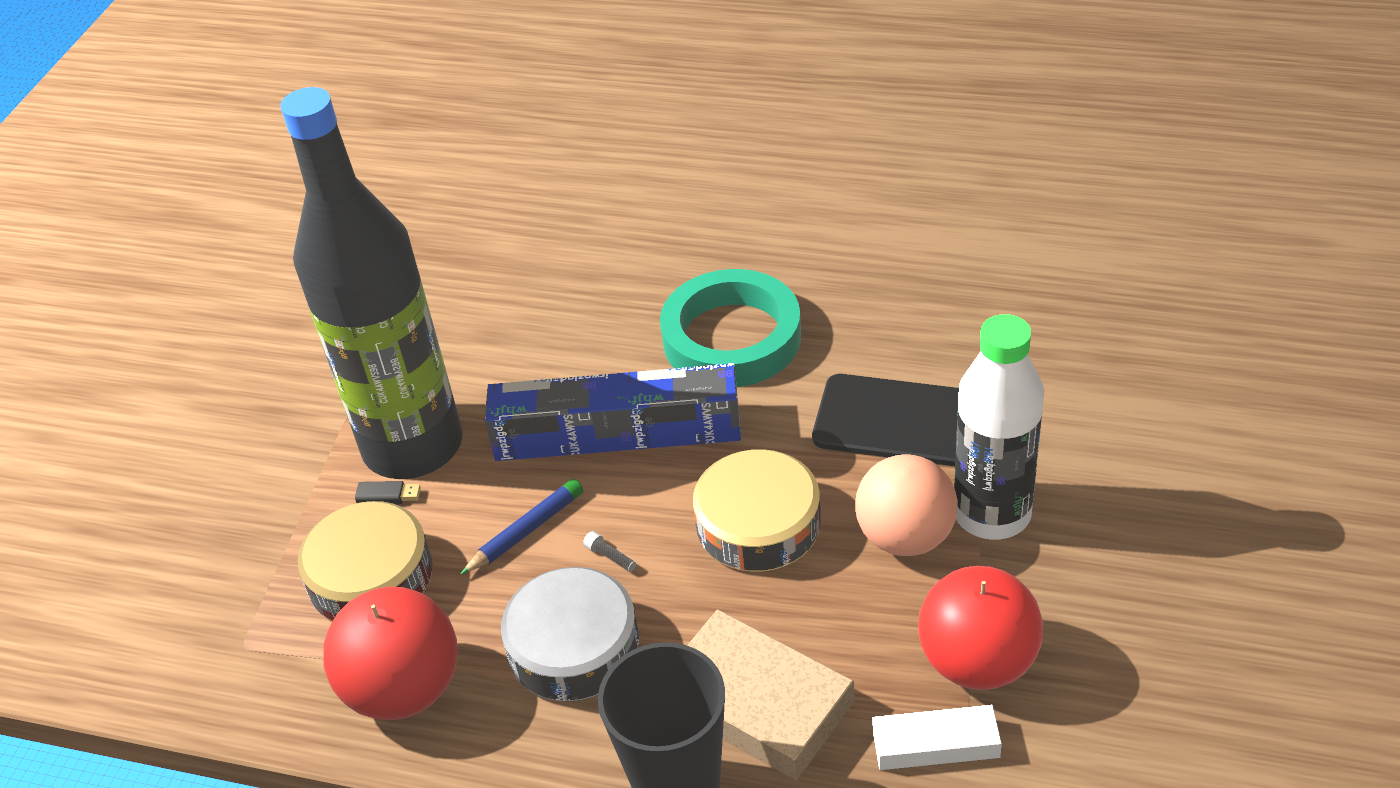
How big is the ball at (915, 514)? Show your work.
Actual size ≈ 6.4 cm
Edge pixels: (870, 469), (941, 540)
Size in pixels = √((941 − 870)² + (540 − 469)²) = 100 px
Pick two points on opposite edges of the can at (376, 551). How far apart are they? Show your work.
Actual size ≈ 8.4 cm
Edge pixels: (300, 575), (424, 537)
Size in pixels = √((424 − 300)² + (575 − 537)²) = 130 px
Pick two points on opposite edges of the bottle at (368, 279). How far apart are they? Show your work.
Actual size ≈ 7.5 cm
Edge pixels: (306, 300), (416, 264)
Size in pixels = √((416 − 306)² + (300 − 264)²) = 116 px
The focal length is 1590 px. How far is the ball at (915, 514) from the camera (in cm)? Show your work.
Depth = focal length × actual size / size in pixels = 1590 × 6.4 / 100 = 101.8 cm
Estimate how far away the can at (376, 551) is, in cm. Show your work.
Depth = focal length × actual size / size in pixels = 1590 × 8.4 / 130 = 102.7 cm
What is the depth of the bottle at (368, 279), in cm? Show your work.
Depth = focal length × actual size / size in pixels = 1590 × 7.5 / 116 = 102.8 cm
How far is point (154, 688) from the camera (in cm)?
103.1
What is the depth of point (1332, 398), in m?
1.12
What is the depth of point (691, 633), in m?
1.02
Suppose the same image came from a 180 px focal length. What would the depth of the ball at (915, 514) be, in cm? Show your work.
Depth = focal length × actual size / size in pixels = 180 × 6.4 / 100 = 11.5 cm
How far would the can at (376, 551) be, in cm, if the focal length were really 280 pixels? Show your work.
Depth = focal length × actual size / size in pixels = 280 × 8.4 / 130 = 18.1 cm
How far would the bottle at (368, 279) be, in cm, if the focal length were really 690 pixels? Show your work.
Depth = focal length × actual size / size in pixels = 690 × 7.5 / 116 = 44.6 cm
